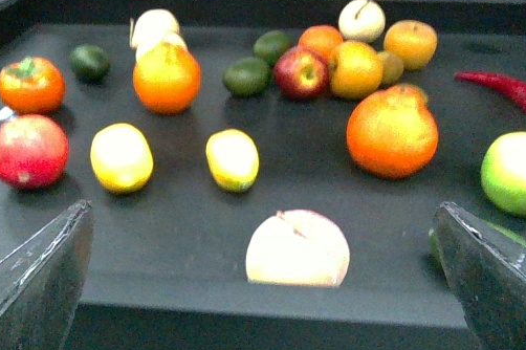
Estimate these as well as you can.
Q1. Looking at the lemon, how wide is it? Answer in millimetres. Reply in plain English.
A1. The real width of the lemon is roughly 59 mm.

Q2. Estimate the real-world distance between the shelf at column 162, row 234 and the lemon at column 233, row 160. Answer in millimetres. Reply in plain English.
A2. A string stretched from the shelf to the lemon would measure 107 mm.

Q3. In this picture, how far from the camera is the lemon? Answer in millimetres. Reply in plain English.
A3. In camera coordinates, the lemon has a depth of 456 mm.

